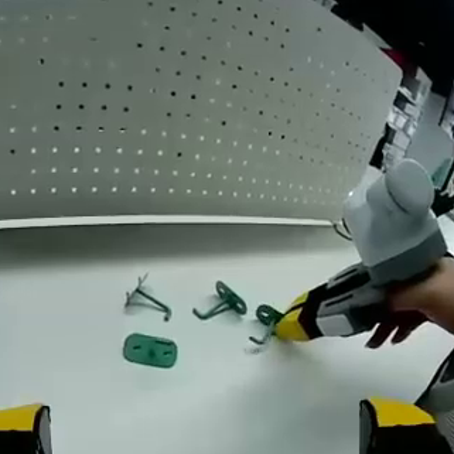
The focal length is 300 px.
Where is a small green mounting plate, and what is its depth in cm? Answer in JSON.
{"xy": [146, 350], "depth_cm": 23.6}
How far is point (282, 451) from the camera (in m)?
0.195
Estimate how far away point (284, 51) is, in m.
0.311
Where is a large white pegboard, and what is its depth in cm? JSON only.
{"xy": [118, 72], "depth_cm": 26.5}
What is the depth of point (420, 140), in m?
3.532
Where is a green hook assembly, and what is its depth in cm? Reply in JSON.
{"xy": [231, 300], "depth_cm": 30.4}
